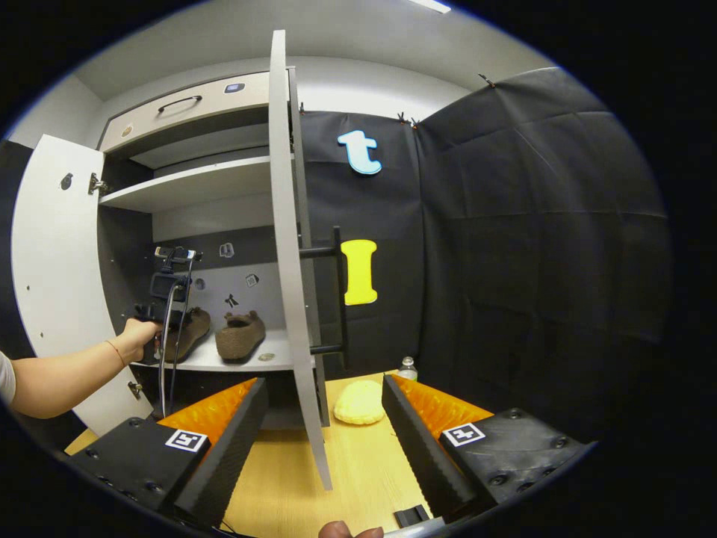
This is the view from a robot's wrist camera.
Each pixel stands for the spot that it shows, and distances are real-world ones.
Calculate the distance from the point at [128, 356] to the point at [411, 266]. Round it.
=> 116 cm
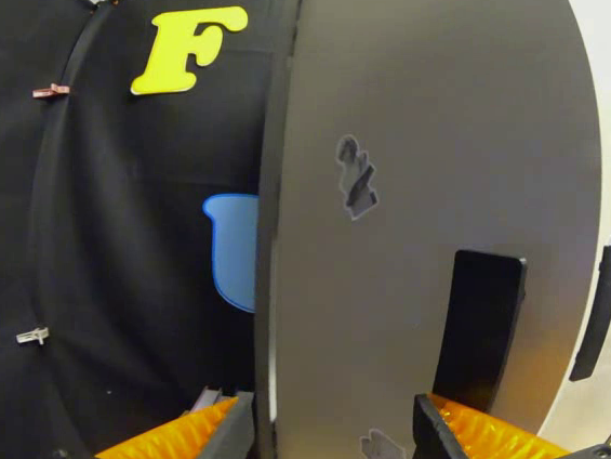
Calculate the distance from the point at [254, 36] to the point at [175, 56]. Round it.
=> 21 cm
